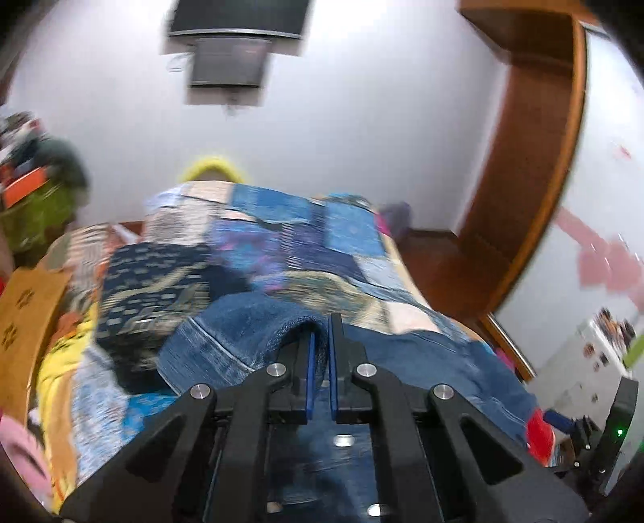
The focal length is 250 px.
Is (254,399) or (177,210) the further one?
(177,210)

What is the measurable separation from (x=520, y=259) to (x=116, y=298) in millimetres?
1502

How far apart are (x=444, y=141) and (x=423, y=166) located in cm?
28.3

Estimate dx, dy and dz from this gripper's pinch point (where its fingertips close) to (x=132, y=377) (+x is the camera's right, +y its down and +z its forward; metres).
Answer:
(-0.266, 0.130, 0.109)

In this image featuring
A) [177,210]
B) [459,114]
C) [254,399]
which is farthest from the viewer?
[459,114]

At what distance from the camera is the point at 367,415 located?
0.212 feet

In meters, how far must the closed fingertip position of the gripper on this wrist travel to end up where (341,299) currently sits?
0.297

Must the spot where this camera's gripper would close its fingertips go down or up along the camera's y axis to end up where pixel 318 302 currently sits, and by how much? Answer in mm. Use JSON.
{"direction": "down", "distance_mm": 36}

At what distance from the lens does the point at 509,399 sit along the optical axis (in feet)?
0.896

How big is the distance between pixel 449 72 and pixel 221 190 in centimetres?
175.8

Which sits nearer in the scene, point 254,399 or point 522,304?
point 254,399

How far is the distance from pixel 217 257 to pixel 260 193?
311 millimetres

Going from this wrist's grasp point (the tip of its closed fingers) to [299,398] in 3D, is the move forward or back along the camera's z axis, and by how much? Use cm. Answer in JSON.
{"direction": "back", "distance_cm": 6.2}

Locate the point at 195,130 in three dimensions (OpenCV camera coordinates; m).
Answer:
(-0.677, -0.690, 1.059)

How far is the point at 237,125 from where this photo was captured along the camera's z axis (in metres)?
1.130

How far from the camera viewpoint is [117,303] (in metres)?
0.223

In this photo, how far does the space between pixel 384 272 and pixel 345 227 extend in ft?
0.622

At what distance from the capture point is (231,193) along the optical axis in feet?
2.225

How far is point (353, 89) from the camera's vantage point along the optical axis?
1181 mm

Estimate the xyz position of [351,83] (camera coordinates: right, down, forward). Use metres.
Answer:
(0.171, -1.021, 1.153)

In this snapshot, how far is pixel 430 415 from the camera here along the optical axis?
0.059 m

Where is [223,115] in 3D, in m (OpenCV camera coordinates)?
(-0.518, -0.767, 1.067)

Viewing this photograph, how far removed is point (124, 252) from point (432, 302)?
148.6 cm

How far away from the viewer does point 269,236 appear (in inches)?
24.32

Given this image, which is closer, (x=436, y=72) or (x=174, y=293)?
(x=174, y=293)

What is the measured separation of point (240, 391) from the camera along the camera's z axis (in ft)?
0.213

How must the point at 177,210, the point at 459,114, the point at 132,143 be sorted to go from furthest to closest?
the point at 459,114 > the point at 132,143 > the point at 177,210
